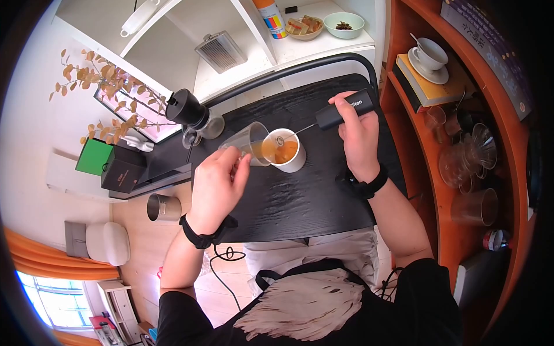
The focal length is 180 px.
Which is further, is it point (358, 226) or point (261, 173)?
point (261, 173)

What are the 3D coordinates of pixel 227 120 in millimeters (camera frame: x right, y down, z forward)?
(-154, -164, 527)

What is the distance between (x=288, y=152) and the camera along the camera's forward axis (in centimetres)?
42.5

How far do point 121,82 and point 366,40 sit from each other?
0.97 meters

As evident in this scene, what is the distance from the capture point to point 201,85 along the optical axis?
595 mm

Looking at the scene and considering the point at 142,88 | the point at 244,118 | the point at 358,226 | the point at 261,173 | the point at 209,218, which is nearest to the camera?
the point at 209,218

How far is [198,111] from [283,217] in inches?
13.73

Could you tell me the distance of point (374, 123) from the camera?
9.14 inches

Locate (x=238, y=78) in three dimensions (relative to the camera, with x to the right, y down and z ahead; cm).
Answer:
(-12.9, -31.8, 53.1)

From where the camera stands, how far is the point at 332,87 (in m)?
0.43

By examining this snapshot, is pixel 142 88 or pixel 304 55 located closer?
pixel 304 55

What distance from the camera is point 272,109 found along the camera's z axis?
18.84 inches

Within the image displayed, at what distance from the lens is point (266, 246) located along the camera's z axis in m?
0.55

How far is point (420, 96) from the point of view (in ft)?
1.09

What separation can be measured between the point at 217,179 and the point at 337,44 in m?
0.54

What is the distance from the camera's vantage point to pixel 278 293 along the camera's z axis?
32.7 centimetres

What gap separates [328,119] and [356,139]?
6.4cm

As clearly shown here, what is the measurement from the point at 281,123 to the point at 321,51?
0.916 ft

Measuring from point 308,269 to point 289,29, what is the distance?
71.5cm

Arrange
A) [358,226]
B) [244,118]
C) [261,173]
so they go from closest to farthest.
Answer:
[358,226] → [261,173] → [244,118]

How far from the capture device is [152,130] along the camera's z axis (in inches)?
50.75

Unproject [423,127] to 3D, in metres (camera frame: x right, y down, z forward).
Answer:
(0.433, -0.127, 0.378)

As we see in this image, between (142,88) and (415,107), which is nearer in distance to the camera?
(415,107)
